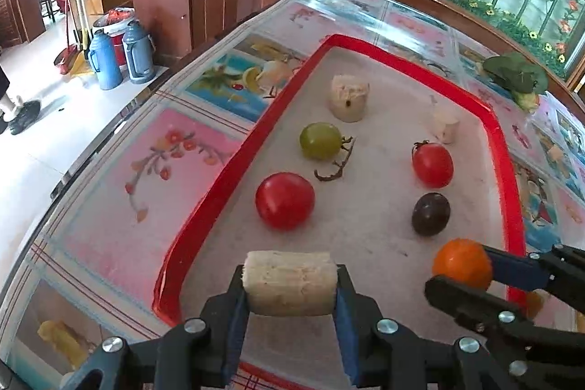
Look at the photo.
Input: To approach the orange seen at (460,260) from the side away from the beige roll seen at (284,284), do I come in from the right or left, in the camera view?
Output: right
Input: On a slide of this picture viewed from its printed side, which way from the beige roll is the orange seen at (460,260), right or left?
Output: right
